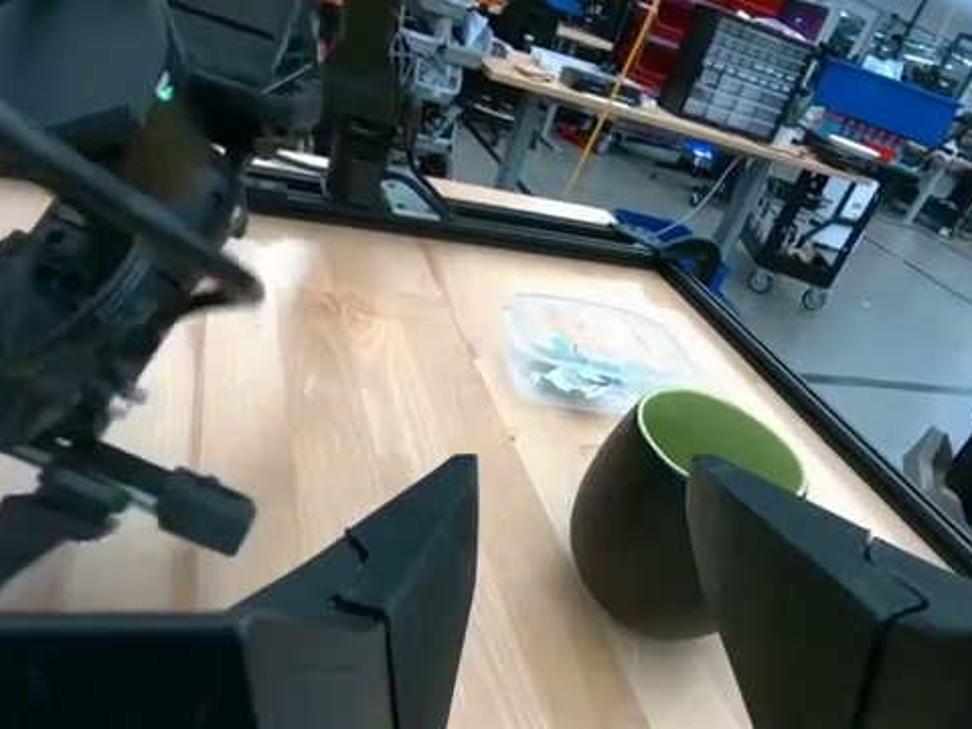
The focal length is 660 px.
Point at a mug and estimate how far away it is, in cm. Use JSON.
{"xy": [628, 529], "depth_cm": 29.8}
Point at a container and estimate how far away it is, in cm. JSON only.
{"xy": [592, 355], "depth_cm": 55.4}
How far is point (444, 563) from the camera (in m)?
0.079
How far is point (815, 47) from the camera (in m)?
2.456
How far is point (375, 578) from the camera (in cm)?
6.5
